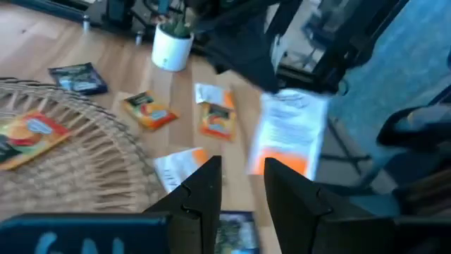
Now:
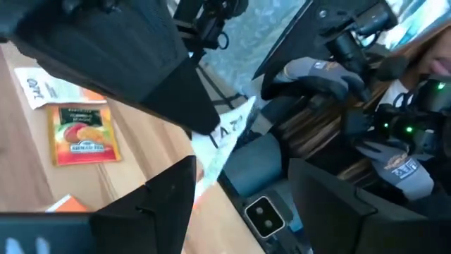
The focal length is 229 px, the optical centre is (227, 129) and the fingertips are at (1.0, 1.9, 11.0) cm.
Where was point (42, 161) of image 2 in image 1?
[194, 127]
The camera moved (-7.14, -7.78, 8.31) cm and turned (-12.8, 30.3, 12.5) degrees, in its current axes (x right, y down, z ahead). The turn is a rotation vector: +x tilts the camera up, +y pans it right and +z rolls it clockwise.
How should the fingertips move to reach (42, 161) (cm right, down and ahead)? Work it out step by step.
Same point in image 1: (194, 127)
Lens distortion: small
Corrected for the turn = (194, 127) rotated by (12.8, -30.3, -12.5) degrees = (36, 92)
Shift in y = 92 − 161 = -69 px
Pixels from centre = 92 − 129 = -37 px
Depth = (focal length × move down − pixels from centre × move ahead) / shift = (229 × (-7.78) − (-37) × 8.31) / (-69) = (-1781.62 − (-307.47)) / (-69) = -1474.15 / (-69) = 21.4 cm
Right of the camera ≈ -17.5 cm
Down from the camera ≈ 3.0 cm
Offset = (right, down, depth) − fingertips = (-17.5, 3.0, 21.4) − (1.0, 1.9, 11.0) = (-18.5, 1.1, 10.4) cm
Is that point where the fingertips would close? no
